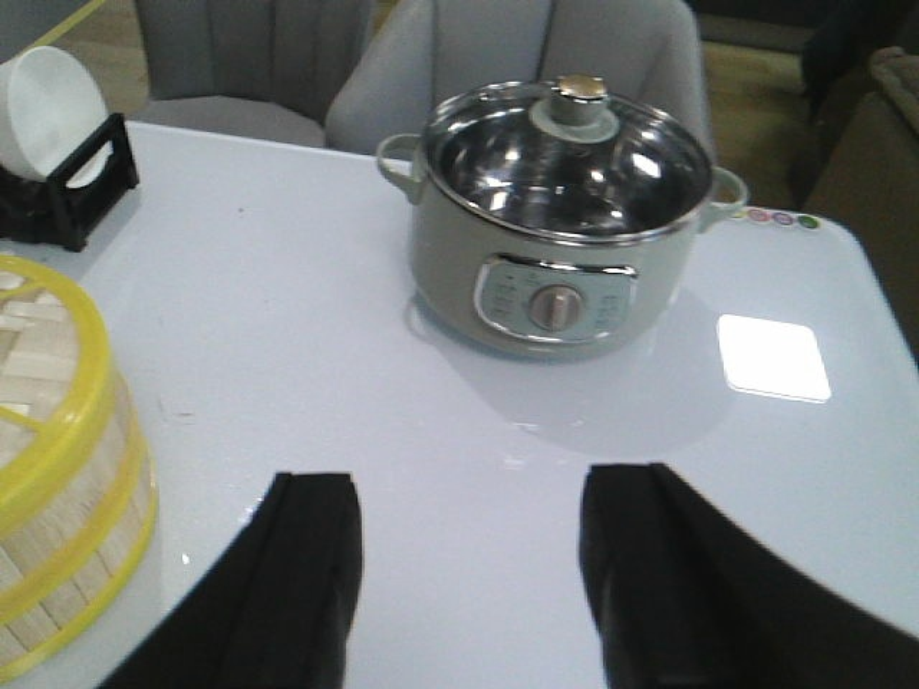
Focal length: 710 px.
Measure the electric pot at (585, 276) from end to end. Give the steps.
Real span ≈ 25.4 cm
Endpoints: (436, 108), (660, 312)
Span in pixels = √((660 − 436)² + (312 − 108)²) = 303 px
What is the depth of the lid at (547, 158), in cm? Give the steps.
Real span ≈ 23.5 cm
Endpoints: (425, 158), (708, 158)
Span in pixels = 708 − 425 = 283 px
Distance = focal length × real span ÷ span in pixels = 710 × 23.5 ÷ 283 = 59.0 cm
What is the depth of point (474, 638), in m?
0.435
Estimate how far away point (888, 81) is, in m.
1.426
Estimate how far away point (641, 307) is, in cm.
56.3
